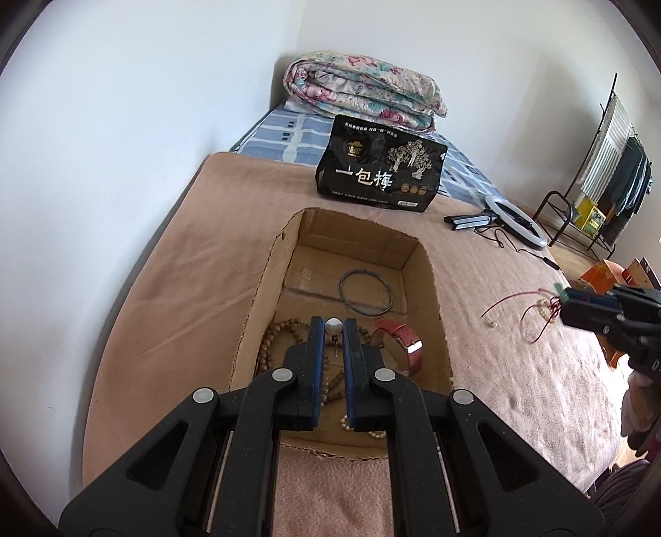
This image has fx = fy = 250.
Question: How far does the camera sit from the surface at 146,96?
A) 34.4 cm
B) 20.0 cm
Answer: B

Question: Is it more than 27 cm from the camera to the pearl earring located at 333,327?
A) Yes
B) No
Answer: B

Question: What depth would a depth sensor at the camera report for the surface at 196,233?
A) 32.4 cm
B) 59.6 cm
C) 109.7 cm
D) 17.6 cm
Answer: A

Question: Any idea how far the surface at 253,359 is from the pearl earring located at 333,327?
A) 7.3 cm
B) 11.7 cm
Answer: B

